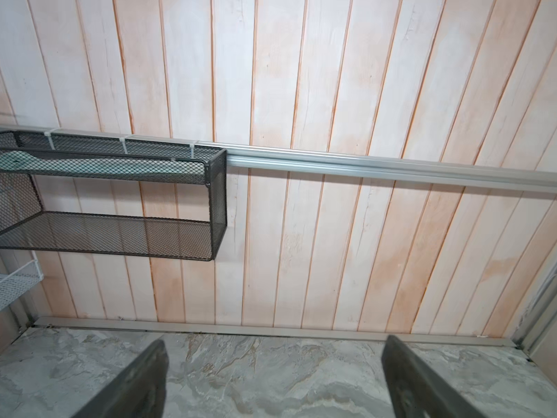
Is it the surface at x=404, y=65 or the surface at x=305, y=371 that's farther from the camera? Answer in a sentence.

Of the surface at x=404, y=65 and the surface at x=305, y=371, the one farther from the camera is the surface at x=305, y=371.

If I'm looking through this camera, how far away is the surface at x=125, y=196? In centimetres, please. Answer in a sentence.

The range from the camera to the surface at x=125, y=196 is 44.2 centimetres.

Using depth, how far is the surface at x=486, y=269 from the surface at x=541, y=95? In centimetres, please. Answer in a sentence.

Taking depth into account, the surface at x=486, y=269 and the surface at x=541, y=95 are 32.1 centimetres apart.

